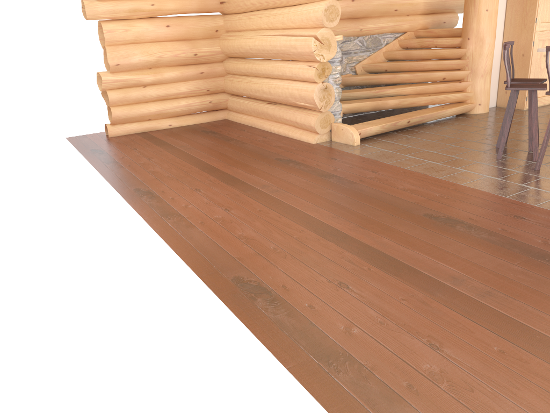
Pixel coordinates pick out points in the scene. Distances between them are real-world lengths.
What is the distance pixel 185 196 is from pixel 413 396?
3553 mm

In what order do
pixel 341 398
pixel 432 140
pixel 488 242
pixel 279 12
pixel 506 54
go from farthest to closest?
pixel 279 12 → pixel 432 140 → pixel 506 54 → pixel 488 242 → pixel 341 398

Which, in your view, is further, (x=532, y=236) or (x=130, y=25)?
(x=130, y=25)

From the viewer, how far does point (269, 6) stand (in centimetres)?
766

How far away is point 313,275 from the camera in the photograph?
3.43m

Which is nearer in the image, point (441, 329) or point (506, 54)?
point (441, 329)

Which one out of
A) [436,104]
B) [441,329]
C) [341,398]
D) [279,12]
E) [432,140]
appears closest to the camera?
[341,398]

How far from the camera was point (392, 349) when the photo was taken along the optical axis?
260cm

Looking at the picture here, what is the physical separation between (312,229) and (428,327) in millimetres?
1601

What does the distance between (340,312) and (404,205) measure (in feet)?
6.40

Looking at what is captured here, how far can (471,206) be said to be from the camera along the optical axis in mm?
4444

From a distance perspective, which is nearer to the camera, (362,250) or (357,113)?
(362,250)

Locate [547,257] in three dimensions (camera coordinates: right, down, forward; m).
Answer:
(1.97, 0.37, 3.44)

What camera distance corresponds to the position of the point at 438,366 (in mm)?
2452

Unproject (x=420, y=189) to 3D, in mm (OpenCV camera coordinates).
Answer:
(1528, -183, 4991)

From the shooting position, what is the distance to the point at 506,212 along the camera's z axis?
4.28 m

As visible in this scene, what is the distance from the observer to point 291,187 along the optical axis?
5.31 m

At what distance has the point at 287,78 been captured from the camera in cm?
752

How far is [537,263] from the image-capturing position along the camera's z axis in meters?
3.37

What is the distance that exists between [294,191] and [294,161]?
1202 mm

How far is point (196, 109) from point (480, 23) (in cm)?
529

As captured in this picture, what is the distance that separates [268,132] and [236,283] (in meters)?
5.10

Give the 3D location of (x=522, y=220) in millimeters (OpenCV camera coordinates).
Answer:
(2123, 118, 4089)
